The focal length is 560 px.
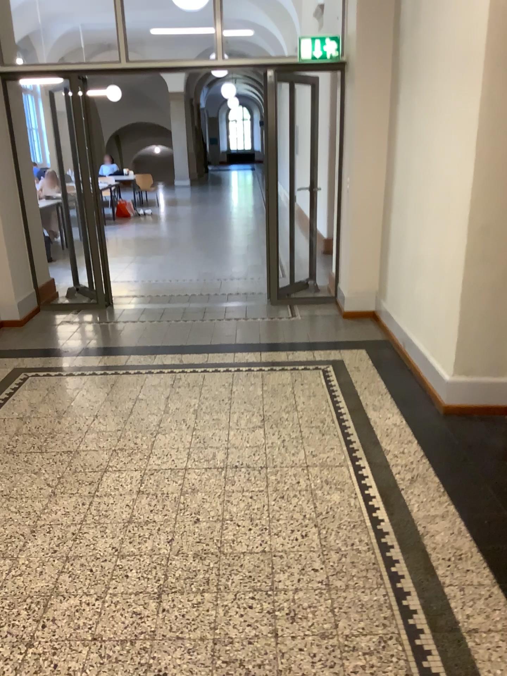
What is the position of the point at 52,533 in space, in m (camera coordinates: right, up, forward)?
(-0.83, -0.85, 2.34)

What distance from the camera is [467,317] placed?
310 centimetres

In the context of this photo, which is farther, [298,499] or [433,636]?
[298,499]

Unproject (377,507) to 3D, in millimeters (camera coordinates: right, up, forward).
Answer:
(548, -772, 2459)

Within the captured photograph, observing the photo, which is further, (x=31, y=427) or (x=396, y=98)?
(x=396, y=98)

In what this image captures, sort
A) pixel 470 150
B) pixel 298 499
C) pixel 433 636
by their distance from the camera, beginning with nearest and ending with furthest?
pixel 433 636 < pixel 298 499 < pixel 470 150

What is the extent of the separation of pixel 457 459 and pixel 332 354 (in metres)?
1.60

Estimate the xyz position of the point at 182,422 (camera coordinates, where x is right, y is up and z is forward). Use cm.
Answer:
(-41, -53, 327)

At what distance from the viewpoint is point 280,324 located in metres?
4.90

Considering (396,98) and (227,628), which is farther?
(396,98)

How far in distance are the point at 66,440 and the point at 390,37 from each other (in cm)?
385

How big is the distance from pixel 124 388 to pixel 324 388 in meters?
1.33

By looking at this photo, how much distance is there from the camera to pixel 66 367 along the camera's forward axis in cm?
411

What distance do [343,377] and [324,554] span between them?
1.77 m

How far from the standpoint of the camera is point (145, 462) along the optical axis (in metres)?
2.86

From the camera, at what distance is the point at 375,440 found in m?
3.00

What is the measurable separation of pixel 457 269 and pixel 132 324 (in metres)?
2.89

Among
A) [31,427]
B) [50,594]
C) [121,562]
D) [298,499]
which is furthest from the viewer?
[31,427]

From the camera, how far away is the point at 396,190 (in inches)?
177

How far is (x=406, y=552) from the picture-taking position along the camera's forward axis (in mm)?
2186

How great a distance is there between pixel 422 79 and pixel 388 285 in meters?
1.66

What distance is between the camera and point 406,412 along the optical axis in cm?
331

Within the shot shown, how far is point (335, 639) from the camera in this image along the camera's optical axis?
71.5 inches
